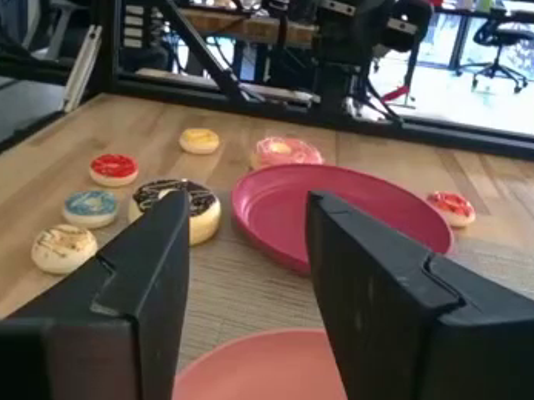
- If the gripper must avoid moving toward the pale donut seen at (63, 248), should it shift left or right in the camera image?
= right
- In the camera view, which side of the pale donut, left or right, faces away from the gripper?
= left
